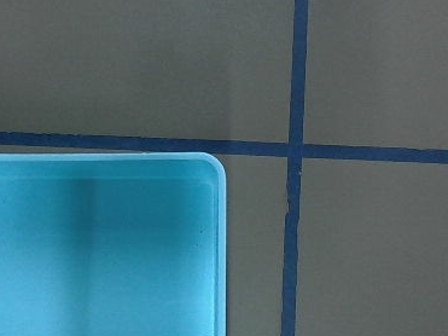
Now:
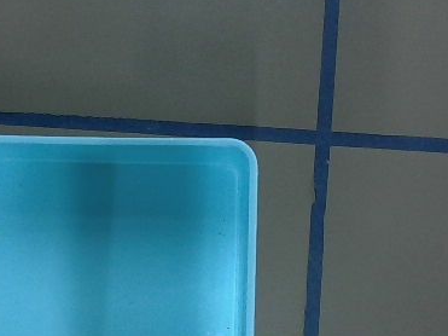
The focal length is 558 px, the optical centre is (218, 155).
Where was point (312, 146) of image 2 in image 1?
[284, 159]
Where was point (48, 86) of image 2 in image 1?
[30, 106]
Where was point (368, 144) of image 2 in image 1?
[338, 155]
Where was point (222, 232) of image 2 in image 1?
[200, 243]
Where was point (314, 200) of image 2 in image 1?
[288, 210]
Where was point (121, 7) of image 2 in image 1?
[99, 29]
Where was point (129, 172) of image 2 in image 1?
[109, 187]
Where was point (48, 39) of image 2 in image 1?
[30, 61]
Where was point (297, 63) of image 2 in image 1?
[268, 79]
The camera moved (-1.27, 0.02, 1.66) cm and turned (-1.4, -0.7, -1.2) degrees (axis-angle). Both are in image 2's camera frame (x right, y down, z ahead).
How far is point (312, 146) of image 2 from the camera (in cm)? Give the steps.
Match in image 1: (284, 159)
Lens distortion: small
Without the rotation = (284, 159) rotated by (1.4, 0.7, 1.2) degrees = (291, 147)
Shift in x = 291 - 312 = -21 px
Pixels from centre = 291 - 218 = 73 px
Depth = (focal length * move right - pixels from centre * move ahead) / shift = (558 * (-1.27) - 73 * 1.66) / (-21) = (-708.66 - 121.18) / (-21) = -829.84 / (-21) = 39.5 cm
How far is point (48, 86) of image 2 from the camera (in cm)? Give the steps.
Match in image 1: (30, 106)
Lens distortion: small
Without the rotation = (30, 106) rotated by (1.4, 0.7, 1.2) degrees = (38, 89)
Shift in x = 38 - 48 = -10 px
Pixels from centre = 38 - 218 = -180 px
Depth = (focal length * move right - pixels from centre * move ahead) / shift = (558 * (-1.27) - (-180) * 1.66) / (-10) = (-708.66 - (-298.8)) / (-10) = -409.86 / (-10) = 41.0 cm
